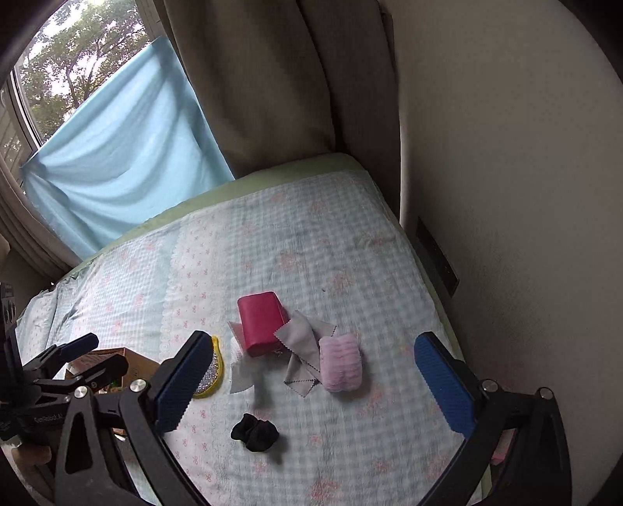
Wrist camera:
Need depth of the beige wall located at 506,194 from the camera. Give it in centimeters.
about 28.6 cm

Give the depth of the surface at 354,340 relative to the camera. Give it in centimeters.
about 32.4 cm

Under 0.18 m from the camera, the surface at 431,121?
no

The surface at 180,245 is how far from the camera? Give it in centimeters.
about 59.1 cm

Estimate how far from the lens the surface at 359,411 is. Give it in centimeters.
about 28.4 cm

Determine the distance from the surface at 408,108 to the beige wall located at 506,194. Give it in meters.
about 0.369 m

